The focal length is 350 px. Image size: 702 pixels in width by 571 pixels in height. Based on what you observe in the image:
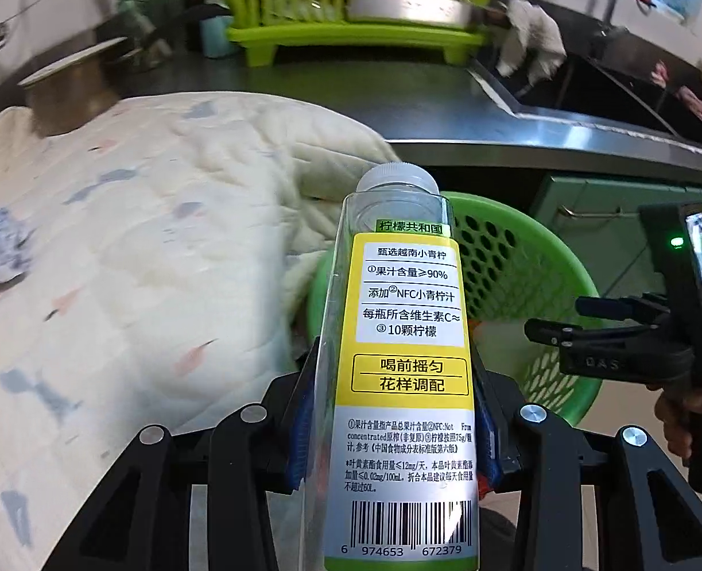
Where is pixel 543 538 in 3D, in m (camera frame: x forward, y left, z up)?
(0.042, -0.031, -0.045)

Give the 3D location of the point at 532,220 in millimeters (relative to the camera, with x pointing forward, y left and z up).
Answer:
(337, -192, 67)

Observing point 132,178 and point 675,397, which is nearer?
point 675,397

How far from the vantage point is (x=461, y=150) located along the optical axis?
32.8 centimetres

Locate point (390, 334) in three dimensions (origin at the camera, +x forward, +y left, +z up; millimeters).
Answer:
(90, -10, -12)

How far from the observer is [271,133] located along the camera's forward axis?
301mm

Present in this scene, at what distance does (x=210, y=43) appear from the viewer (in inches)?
17.95

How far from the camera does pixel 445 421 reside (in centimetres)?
7.7

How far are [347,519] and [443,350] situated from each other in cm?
4.8

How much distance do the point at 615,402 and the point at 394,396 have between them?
115.7 centimetres

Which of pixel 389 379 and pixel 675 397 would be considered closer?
pixel 389 379

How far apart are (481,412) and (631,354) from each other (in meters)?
0.14

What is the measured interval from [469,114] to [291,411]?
0.38 m

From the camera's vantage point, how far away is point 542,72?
383mm

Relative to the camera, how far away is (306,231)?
0.40 meters

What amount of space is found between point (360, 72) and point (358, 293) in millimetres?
429

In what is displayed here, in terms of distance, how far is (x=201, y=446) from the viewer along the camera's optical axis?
0.08m

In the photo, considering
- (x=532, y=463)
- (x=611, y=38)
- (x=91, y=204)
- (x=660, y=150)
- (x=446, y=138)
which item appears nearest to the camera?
(x=532, y=463)

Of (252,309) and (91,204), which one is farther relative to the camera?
(91,204)

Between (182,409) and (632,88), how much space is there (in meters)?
1.12

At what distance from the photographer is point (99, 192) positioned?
0.860 feet

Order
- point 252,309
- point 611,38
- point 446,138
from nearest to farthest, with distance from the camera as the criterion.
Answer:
point 252,309
point 446,138
point 611,38

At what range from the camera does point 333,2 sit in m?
0.36
